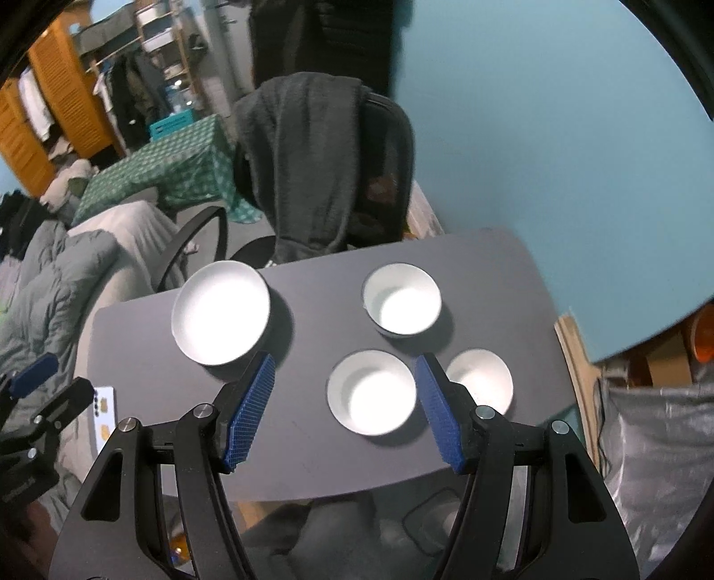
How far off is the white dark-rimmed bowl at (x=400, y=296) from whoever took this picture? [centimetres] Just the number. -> 40.8
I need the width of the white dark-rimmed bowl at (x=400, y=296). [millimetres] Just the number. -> 105
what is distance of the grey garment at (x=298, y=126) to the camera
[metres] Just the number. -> 0.439
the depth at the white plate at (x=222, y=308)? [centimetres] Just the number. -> 39.3
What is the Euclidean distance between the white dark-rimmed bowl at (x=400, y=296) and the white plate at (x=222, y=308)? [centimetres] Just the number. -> 27.3
